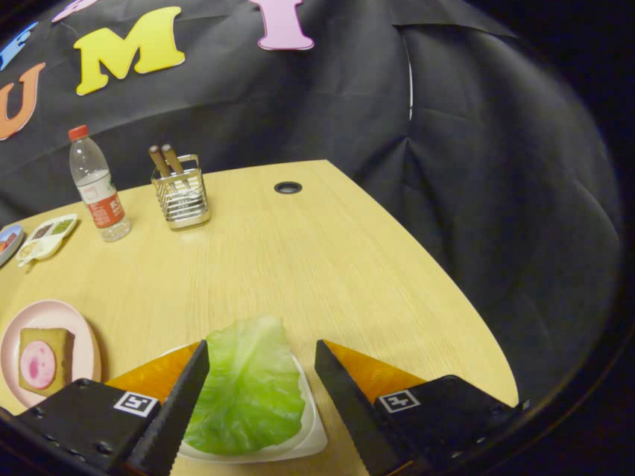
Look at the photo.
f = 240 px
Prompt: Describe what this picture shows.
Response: A gripper reaches over a light wooden table with food on plates, a bottle and a wire holder, in front of a black cloth backdrop with colourful letters.

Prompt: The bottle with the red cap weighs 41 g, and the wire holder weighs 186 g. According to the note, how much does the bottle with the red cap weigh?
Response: 41 g

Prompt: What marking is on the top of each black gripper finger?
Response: Each finger has a square black-and-white printed marker on it.

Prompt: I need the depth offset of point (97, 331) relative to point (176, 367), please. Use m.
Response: Around 0.073m deeper.

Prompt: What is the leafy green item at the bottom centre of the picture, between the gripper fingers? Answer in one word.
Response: Lettuce

